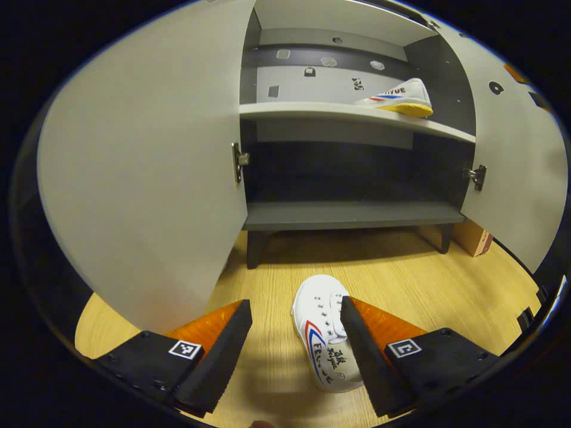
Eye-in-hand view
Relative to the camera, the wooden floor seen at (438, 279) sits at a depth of 27 centimetres.
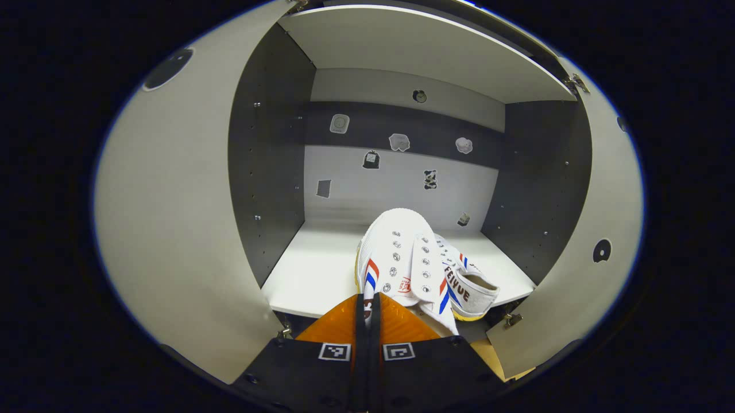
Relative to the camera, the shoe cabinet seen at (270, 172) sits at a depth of 24 centimetres.
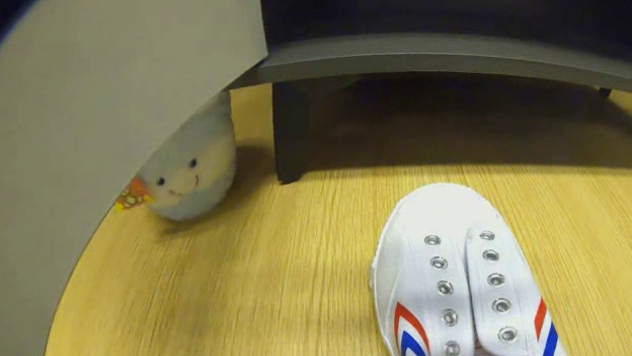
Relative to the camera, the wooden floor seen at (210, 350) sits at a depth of 18 centimetres.
